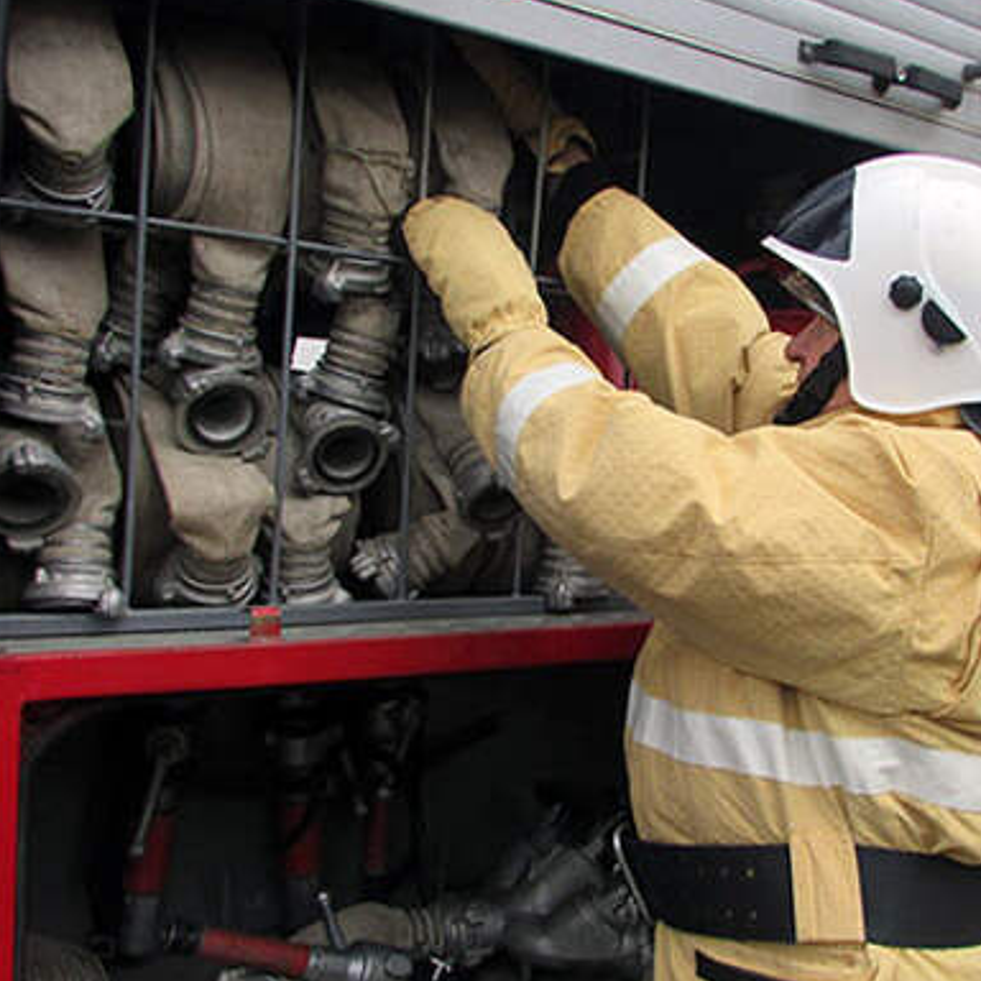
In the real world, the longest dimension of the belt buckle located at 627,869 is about 10 centimetres.
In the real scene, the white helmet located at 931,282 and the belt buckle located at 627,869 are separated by 64 centimetres, point to point.
